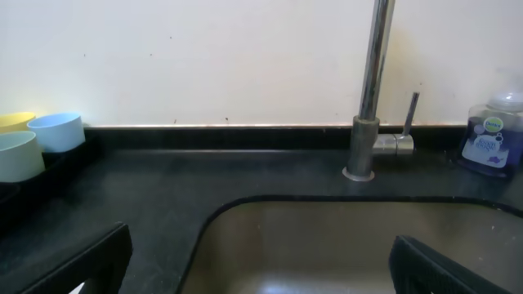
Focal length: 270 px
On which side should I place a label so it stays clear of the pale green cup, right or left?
right
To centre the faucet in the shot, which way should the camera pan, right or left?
right
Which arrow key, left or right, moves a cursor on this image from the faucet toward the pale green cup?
left
